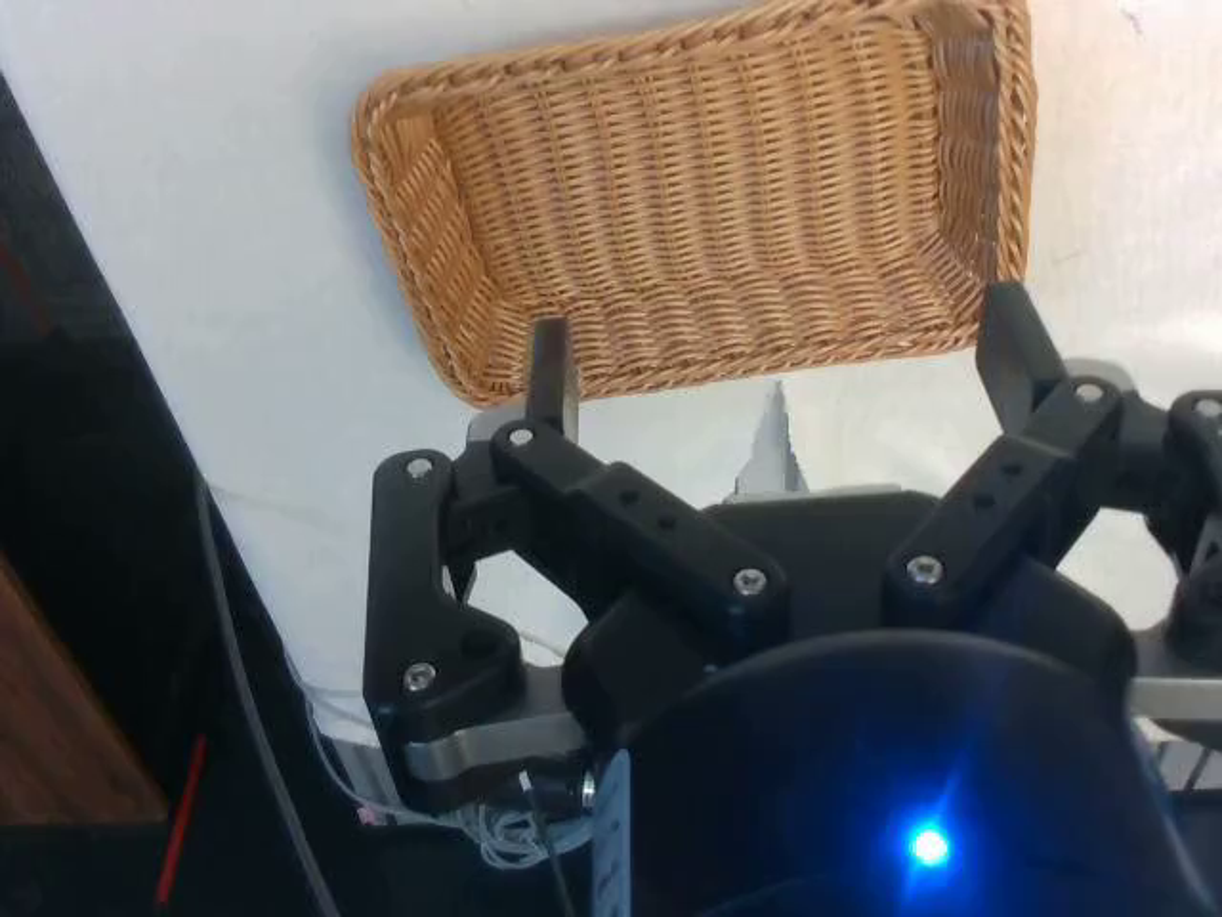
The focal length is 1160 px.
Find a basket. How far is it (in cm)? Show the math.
Position in the image: (774, 186)
Edges: (385, 240), (1032, 152)
Size in pixels = sqrt((1032 - 385)**2 + (240 - 152)**2) = 653 px
True size ~ 29.8 cm
Distance from the camera = focal length * true size / size in pixels = 1160 * 29.8 / 653 = 52.9 cm
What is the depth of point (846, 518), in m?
0.153
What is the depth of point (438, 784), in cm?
14.6
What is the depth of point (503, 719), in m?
0.144
